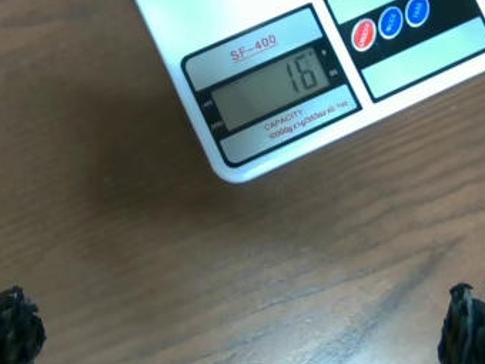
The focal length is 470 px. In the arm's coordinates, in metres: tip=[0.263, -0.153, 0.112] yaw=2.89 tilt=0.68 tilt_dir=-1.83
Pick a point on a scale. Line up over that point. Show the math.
Scale: at (315, 10)
Where the gripper would land: (241, 292)
Gap right in the picture ≈ 0.033 m
Gap up in the picture ≈ 0.127 m
Picture right, in the arm's axes = (cos(yaw), sin(yaw)) = (cos(2.89), sin(2.89)) = (-0.969, 0.249)
Picture up, in the arm's axes = (-sin(yaw), cos(yaw)) = (-0.249, -0.969)
Move = gap right × picture right + gap up × picture up = 0.033 × (-0.969, 0.249) + 0.127 × (-0.249, -0.969) = (-0.064, -0.115) m
Target = tip + move = (0.263, -0.153) + (-0.064, -0.115) = (0.199, -0.268) m
Distance to move = √((-0.064)² + (-0.115)²) = 0.132 m
Lined up before the move (within 0.02 m)? 0.132 ≥ 0.02, so no
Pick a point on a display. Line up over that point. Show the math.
Display: at (280, 83)
Where the gripper would land: (241, 292)
Gap right in the picture ≈ 0.017 m
Gap up in the picture ≈ 0.093 m
Picture right, in the arm's axes = (cos(yaw), sin(yaw)) = (cos(2.89), sin(2.89)) = (-0.969, 0.249)
Picture up, in the arm's axes = (-sin(yaw), cos(yaw)) = (-0.249, -0.969)
Move = gap right × picture right + gap up × picture up = 0.017 × (-0.969, 0.249) + 0.093 × (-0.249, -0.969) = (-0.040, -0.086) m
Target = tip + move = (0.263, -0.153) + (-0.040, -0.086) = (0.223, -0.239) m
Distance to move = √((-0.040)² + (-0.086)²) = 0.095 m
Lined up before the move (within 0.02 m)? 0.095 ≥ 0.02, so no
